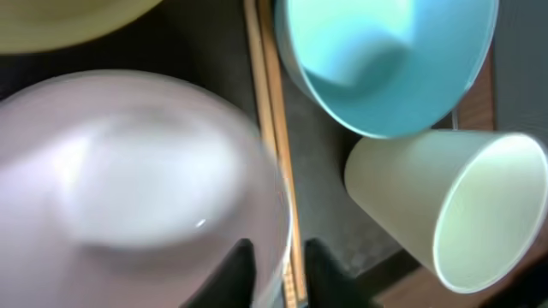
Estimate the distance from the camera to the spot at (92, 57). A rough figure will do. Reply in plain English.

Somewhere near 13cm.

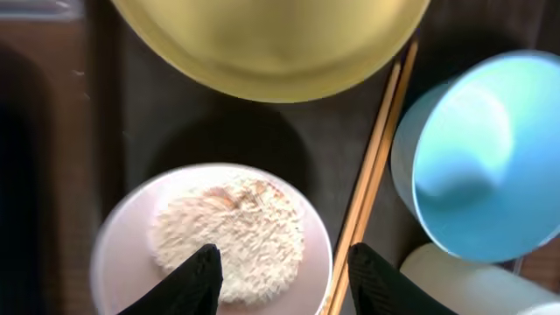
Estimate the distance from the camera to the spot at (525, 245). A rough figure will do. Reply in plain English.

Somewhere near 17cm.

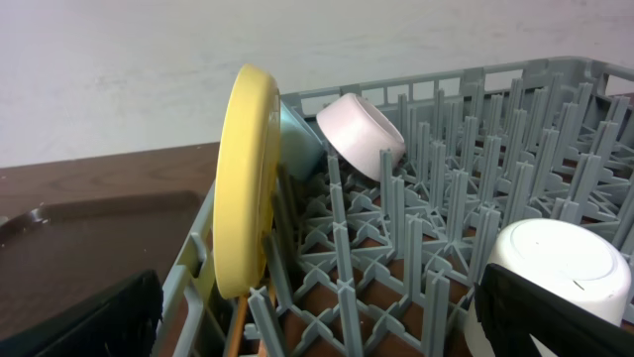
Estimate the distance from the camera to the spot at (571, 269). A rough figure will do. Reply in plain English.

Somewhere near 16cm.

